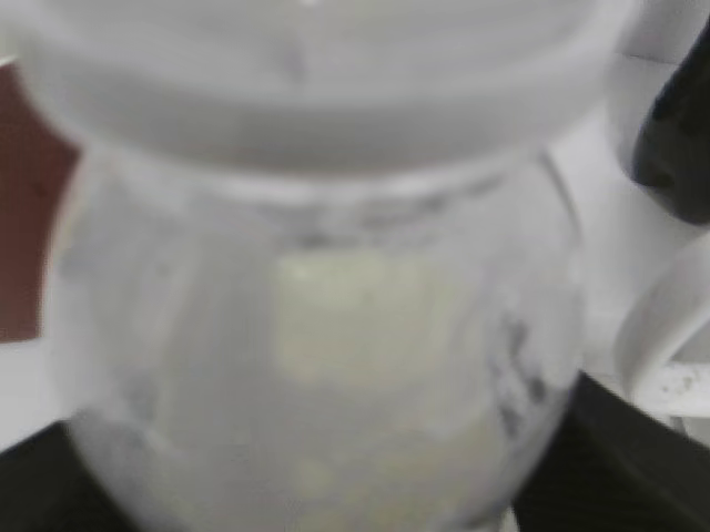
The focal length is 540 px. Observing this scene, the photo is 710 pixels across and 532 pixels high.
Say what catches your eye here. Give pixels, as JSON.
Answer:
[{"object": "milk bottle", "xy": [323, 331]}]

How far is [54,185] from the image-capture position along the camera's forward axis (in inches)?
5.30

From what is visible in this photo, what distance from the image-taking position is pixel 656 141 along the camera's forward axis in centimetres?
20.7

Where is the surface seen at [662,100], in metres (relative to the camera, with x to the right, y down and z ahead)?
(0.114, -0.054, 0.204)

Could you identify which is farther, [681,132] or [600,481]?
[681,132]

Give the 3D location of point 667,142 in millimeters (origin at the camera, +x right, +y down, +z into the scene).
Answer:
(114, -38, 201)

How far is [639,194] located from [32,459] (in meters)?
0.221

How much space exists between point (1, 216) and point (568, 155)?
0.208 metres

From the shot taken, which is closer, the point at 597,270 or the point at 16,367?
the point at 16,367

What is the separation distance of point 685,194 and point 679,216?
12mm

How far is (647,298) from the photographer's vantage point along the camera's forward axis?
0.380ft

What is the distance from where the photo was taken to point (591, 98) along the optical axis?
272 millimetres

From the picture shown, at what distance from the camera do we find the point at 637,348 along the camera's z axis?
118 millimetres

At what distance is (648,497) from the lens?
0.211ft

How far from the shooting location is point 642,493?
6.5cm

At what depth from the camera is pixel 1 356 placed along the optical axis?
156mm

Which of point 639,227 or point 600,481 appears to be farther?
point 639,227

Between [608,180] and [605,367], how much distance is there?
0.094 metres
